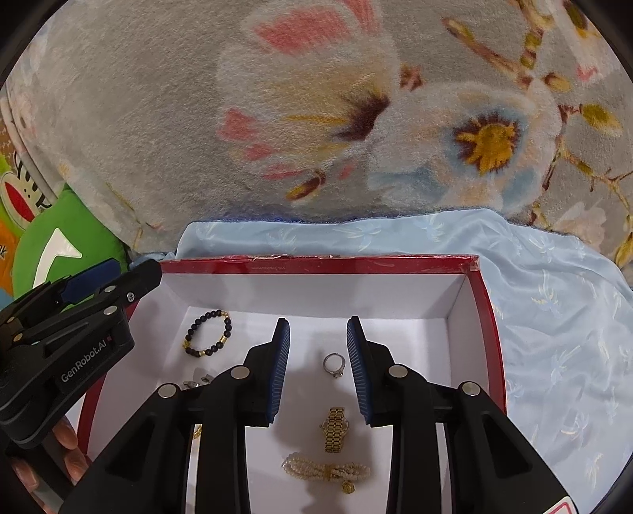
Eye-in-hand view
Comparing the surface at (388,217) and the shallow red-rimmed box at (325,264), the smaller distance from the camera belongs to the shallow red-rimmed box at (325,264).
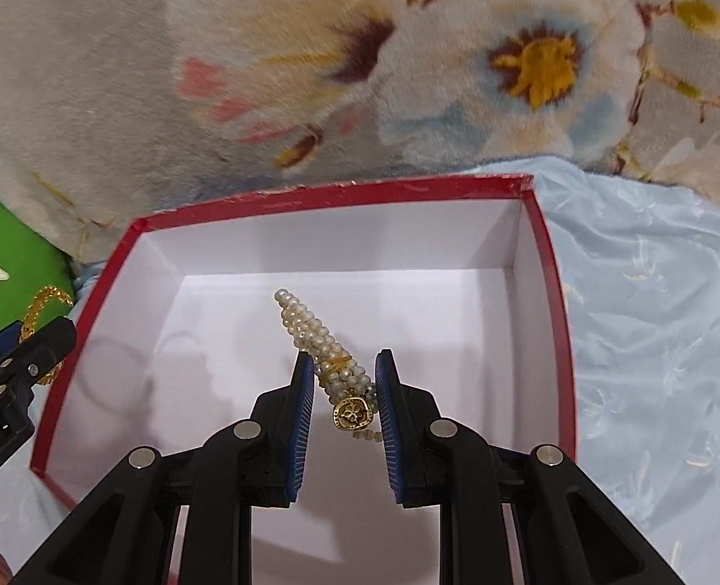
Comparing the surface at (502,182) and the surface at (73,346), the smaller distance from the camera belongs to the surface at (73,346).
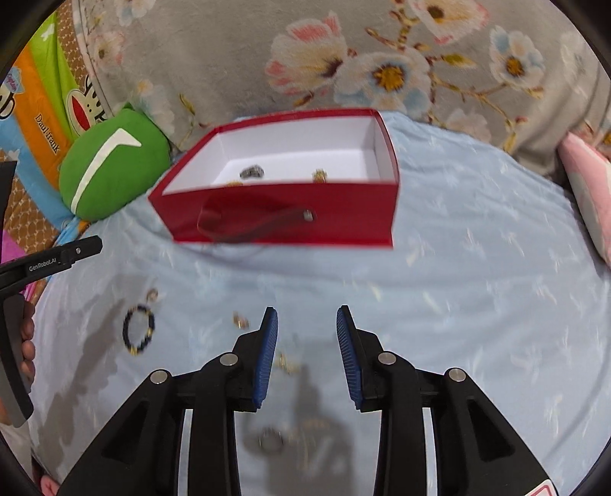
Comparing the surface at (248,298) and the surface at (241,149), the smaller distance from the camera belongs to the surface at (248,298).
